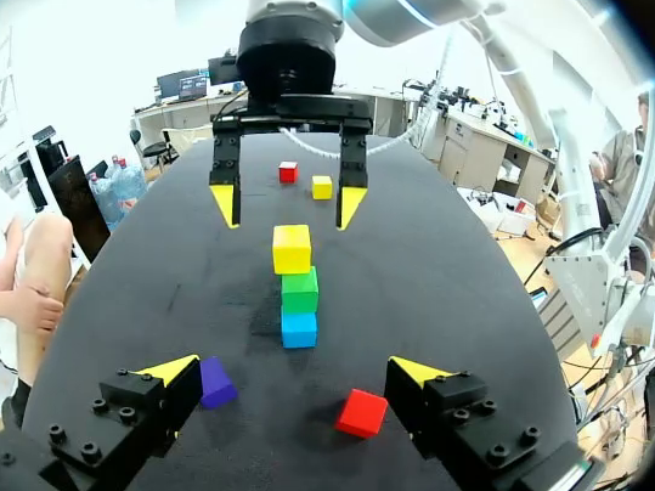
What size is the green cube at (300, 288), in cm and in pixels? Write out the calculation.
True size ≈ 3.3 cm
Edge pixels: (300, 275), (300, 312)
Size in the image = 312 - 275 = 37 px
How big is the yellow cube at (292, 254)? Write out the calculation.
True size ≈ 4.2 cm
Edge pixels: (292, 225), (292, 274)
Size in the image = 274 - 225 = 49 px
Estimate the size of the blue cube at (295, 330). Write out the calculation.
True size ≈ 2.9 cm
Edge pixels: (282, 330), (316, 330)
Size in the image = 316 - 282 = 34 px
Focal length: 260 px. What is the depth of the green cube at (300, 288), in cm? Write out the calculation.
Distance = focal length · true size / size in the image = 260 · 3.3 / 37 = 23.2 cm
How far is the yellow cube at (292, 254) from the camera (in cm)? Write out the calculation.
Distance = focal length · true size / size in the image = 260 · 4.2 / 49 = 22.3 cm
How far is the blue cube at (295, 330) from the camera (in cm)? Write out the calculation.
Distance = focal length · true size / size in the image = 260 · 2.9 / 34 = 22.2 cm
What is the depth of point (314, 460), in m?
0.161
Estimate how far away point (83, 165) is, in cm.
155.2
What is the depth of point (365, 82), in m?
2.187
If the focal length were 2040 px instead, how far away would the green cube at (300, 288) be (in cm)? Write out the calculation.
Distance = focal length · true size / size in the image = 2040 · 3.3 / 37 = 181.9 cm
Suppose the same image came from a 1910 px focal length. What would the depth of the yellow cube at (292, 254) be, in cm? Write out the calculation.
Distance = focal length · true size / size in the image = 1910 · 4.2 / 49 = 163.7 cm
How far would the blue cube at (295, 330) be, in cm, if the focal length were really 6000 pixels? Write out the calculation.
Distance = focal length · true size / size in the image = 6000 · 2.9 / 34 = 511.8 cm
